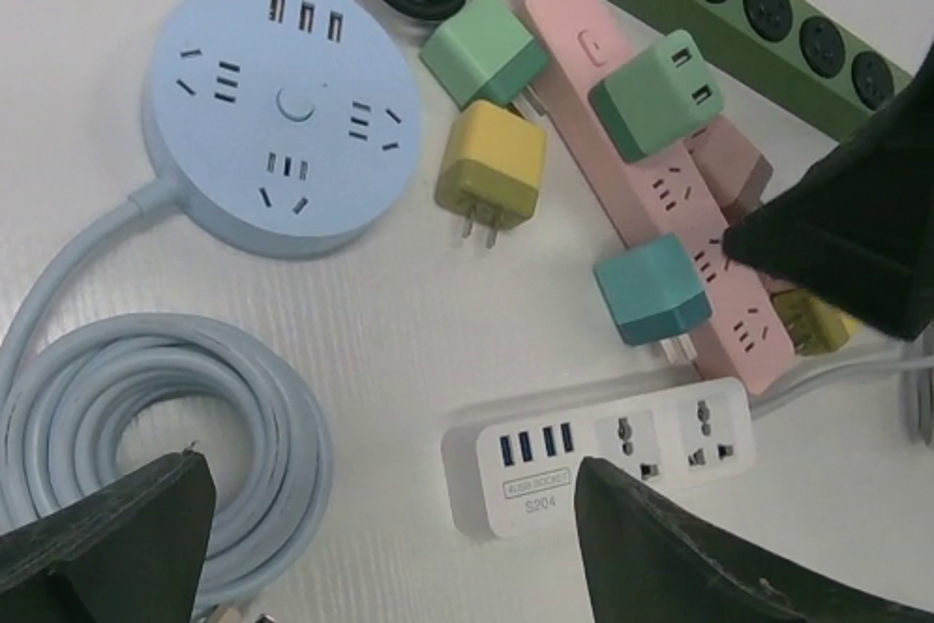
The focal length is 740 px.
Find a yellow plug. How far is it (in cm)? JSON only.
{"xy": [490, 177], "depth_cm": 32.0}
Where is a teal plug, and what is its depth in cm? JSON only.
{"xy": [653, 289], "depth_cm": 34.2}
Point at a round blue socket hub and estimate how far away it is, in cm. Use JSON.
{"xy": [282, 107], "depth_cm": 28.0}
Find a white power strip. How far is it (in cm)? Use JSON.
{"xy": [681, 436], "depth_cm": 34.6}
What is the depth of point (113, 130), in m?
0.282
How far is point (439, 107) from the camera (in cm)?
34.3
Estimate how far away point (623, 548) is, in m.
0.112
